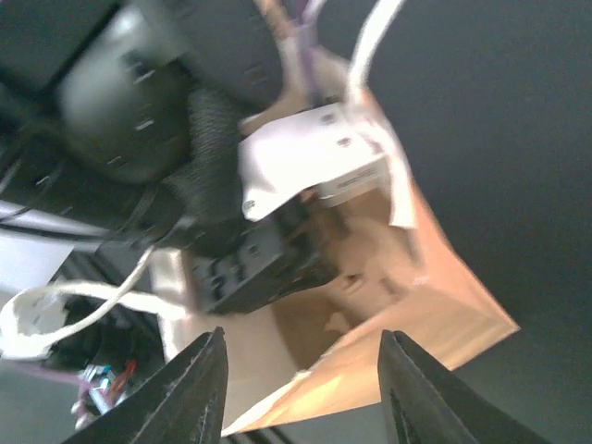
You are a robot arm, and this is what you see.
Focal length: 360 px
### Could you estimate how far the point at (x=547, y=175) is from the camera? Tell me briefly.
Seen from the camera, the point at (x=547, y=175) lies at a depth of 38.0 cm.

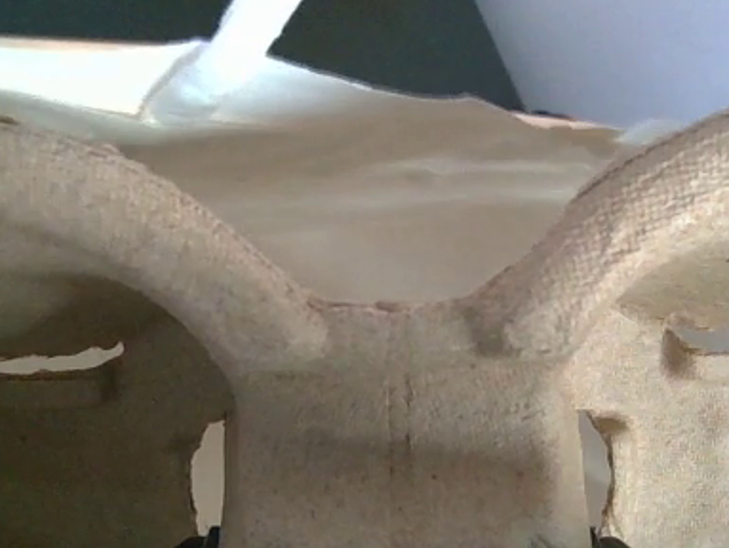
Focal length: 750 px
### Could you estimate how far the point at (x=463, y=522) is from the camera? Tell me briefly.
Seen from the camera, the point at (x=463, y=522) lies at a depth of 7.3 cm.

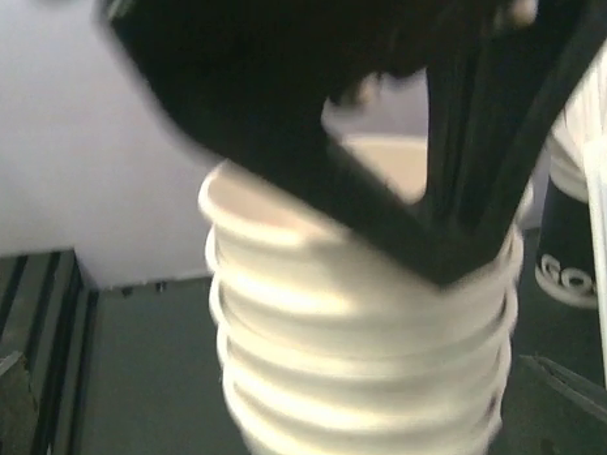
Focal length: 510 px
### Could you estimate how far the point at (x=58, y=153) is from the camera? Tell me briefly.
Seen from the camera, the point at (x=58, y=153) lies at a depth of 41.0 cm.

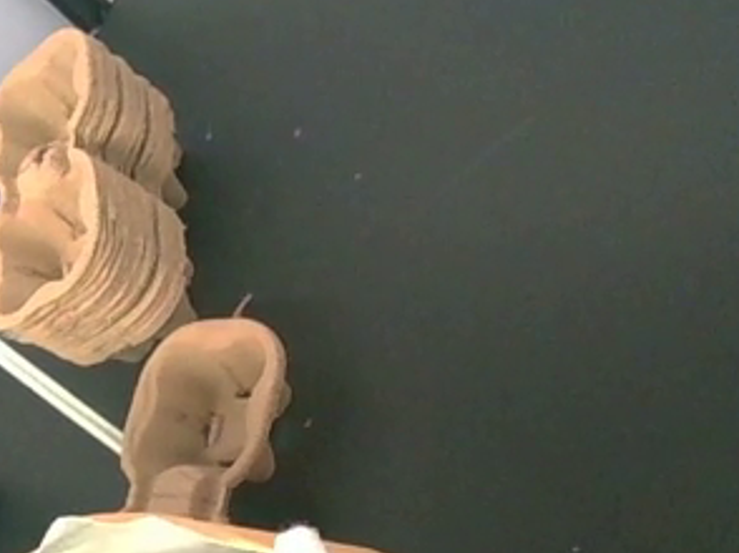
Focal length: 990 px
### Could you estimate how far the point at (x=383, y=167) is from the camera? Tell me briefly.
Seen from the camera, the point at (x=383, y=167) lies at a depth of 62.5 cm.

